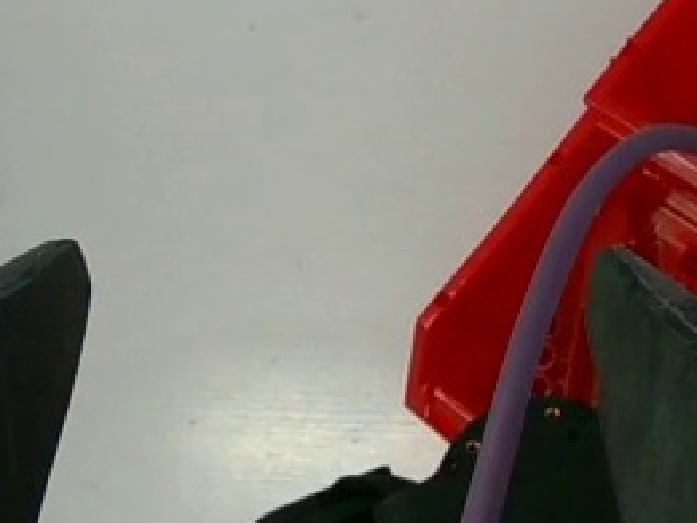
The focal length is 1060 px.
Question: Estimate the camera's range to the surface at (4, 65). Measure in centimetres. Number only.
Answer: 81.3

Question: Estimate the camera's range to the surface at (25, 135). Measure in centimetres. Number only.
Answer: 77.9

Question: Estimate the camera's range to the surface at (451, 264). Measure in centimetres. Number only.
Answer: 60.3

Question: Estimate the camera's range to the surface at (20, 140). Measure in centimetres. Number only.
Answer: 78.0

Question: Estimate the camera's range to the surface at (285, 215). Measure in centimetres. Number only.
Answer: 66.0

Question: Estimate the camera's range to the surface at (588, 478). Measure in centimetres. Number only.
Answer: 27.0

